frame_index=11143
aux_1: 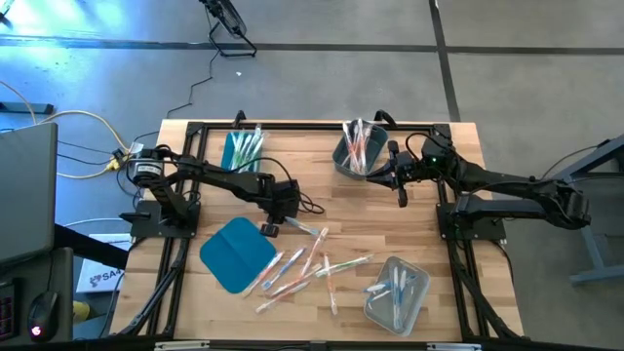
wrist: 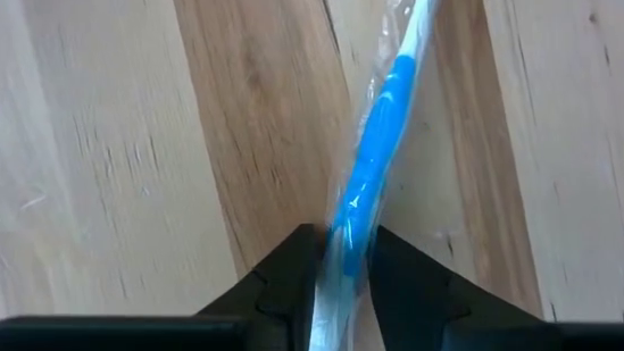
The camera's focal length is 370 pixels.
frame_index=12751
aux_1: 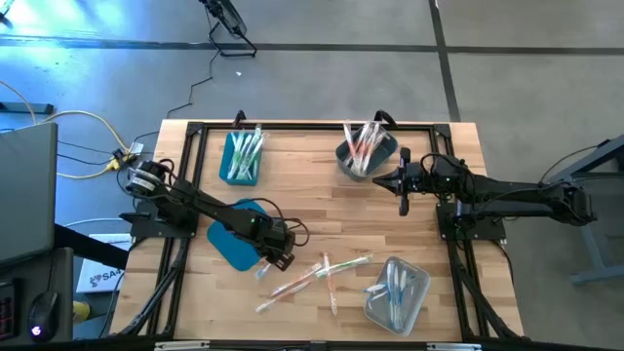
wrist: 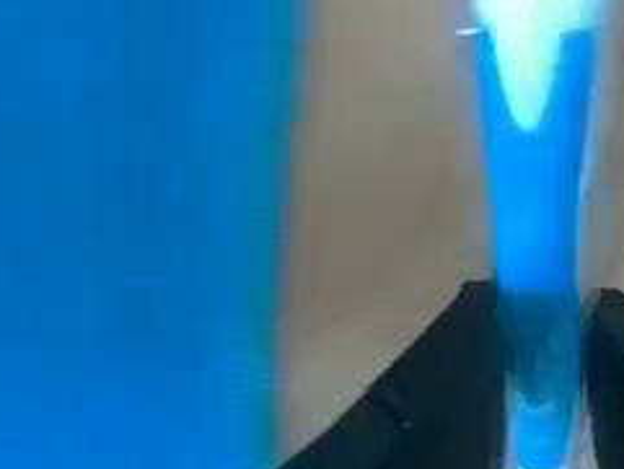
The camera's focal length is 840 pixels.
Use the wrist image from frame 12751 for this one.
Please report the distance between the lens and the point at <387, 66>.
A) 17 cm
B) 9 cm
B) 9 cm
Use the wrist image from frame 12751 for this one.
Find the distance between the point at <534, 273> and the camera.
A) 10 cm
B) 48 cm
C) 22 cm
A) 10 cm
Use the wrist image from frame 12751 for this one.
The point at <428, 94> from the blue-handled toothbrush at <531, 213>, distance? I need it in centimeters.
2 cm
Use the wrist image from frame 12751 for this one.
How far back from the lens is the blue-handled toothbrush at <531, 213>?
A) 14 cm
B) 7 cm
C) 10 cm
C) 10 cm
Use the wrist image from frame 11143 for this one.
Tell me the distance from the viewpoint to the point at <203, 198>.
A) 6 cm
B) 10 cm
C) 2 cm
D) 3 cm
B) 10 cm
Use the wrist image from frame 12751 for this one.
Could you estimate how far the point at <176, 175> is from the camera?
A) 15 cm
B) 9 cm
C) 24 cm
B) 9 cm
